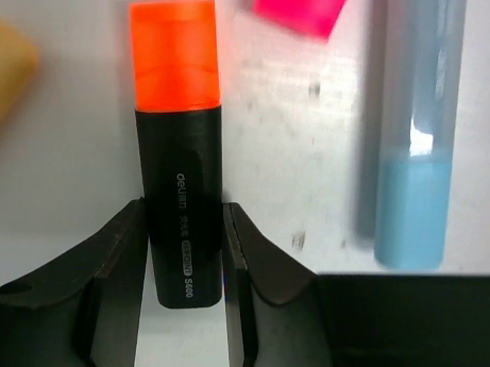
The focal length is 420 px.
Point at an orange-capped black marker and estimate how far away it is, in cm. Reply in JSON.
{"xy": [174, 31], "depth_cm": 11.5}
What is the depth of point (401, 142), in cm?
13.4
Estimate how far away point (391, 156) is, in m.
0.136
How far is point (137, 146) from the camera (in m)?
0.144
